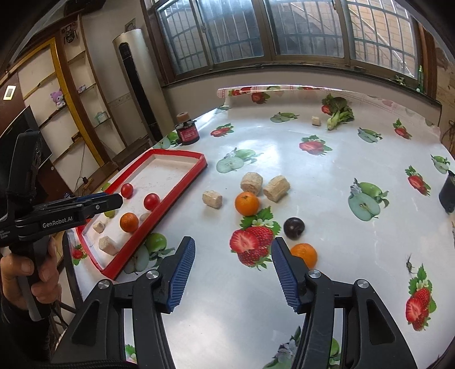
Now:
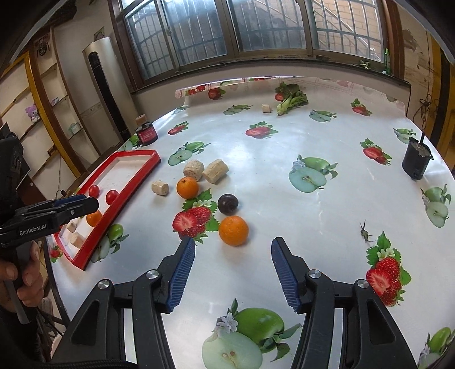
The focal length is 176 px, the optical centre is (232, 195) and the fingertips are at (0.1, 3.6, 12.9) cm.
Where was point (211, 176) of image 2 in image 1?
[274, 193]
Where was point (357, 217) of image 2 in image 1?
[405, 249]
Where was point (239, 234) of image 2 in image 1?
[311, 264]
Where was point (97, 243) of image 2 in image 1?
[132, 252]
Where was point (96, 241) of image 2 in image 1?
[132, 250]
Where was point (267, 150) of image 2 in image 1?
[324, 169]
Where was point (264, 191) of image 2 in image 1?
[327, 215]
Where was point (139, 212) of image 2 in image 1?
[186, 223]
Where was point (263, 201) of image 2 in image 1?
[326, 227]
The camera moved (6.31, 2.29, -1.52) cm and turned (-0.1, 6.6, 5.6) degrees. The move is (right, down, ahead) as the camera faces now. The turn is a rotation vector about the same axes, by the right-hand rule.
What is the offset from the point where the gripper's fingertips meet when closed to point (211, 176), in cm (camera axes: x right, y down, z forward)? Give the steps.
Match in image 1: (274, 193)
Lens distortion: small
With the camera's turn undone = (274, 193) rotated by (0.1, -6.6, -5.6) degrees = (253, 190)
Parallax in x = 253 - 211 = 42 px
Pixels from centre = 253 - 232 = 21 px
Depth = (focal length · move right - pixels from centre · move ahead) / parallax = (176 · 6.31 - 21 · (-1.52)) / 42 = (1110.56 - (-31.92)) / 42 = 1142.48 / 42 = 27.2 cm
Right of the camera = (x - centre x) · depth / focal length = (211 - 232) · 27.2 / 176 = -3.2 cm
Down from the camera = (y - centre y) · depth / focal length = (176 - 195) · 27.2 / 176 = -2.9 cm
From the fingertips = (right, down, depth) - fingertips = (-3.2, -2.9, 27.2) - (0.1, 3.6, 12.9) = (-3.3, -6.5, 14.3) cm
Between the fingers? no
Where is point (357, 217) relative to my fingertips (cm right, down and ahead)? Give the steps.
Match in image 1: (405, 249)
Lens distortion: too large to triangulate
Depth by eye ≈ 18.7 cm
Right of the camera ≈ 16.6 cm
Down from the camera ≈ 2.9 cm
From the fingertips = (right, down, depth) - fingertips = (16.6, 2.9, 18.7) - (0.1, 3.6, 12.9) = (16.5, -0.7, 5.8) cm
Between the fingers? no
